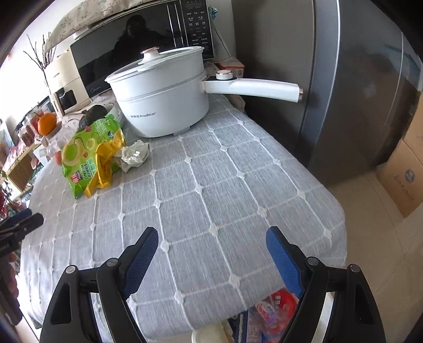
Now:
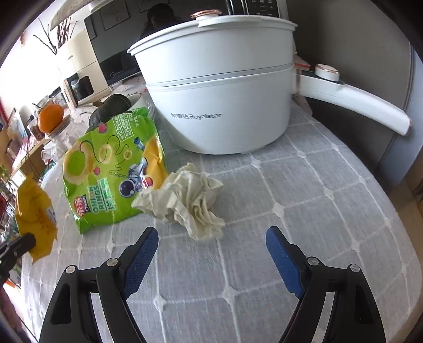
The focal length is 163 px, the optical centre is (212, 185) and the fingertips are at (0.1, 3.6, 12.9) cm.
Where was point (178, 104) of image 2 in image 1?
[133, 110]
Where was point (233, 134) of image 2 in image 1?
[164, 123]
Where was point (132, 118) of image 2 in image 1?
[105, 121]
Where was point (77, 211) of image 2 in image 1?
[73, 181]
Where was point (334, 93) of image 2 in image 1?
[227, 87]
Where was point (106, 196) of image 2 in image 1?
[92, 169]
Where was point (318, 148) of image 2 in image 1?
[226, 125]
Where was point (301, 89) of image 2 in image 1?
[206, 89]
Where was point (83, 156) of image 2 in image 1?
[76, 147]
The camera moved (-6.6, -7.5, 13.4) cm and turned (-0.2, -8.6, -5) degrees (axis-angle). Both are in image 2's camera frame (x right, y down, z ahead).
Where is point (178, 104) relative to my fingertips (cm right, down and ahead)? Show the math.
Same point in image 1: (133, 110)
Lens distortion: too large to triangulate
Depth by eye ≈ 16.5 cm
Right of the camera ≈ -3.8 cm
Down from the camera ≈ -9.1 cm
Offset = (right, down, depth) − fingertips = (-3.8, -9.1, 16.5) − (0.1, 3.6, 12.9) = (-3.9, -12.7, 3.6) cm
Between the fingers? no
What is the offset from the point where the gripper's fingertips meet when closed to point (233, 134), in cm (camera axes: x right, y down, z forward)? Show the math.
Same point in image 1: (164, 123)
Lens distortion: too large to triangulate
Depth by eye ≈ 18.7 cm
Right of the camera ≈ 2.5 cm
Down from the camera ≈ -6.1 cm
Offset = (right, down, depth) − fingertips = (2.5, -6.1, 18.7) − (0.1, 3.6, 12.9) = (2.4, -9.7, 5.8) cm
Between the fingers? no
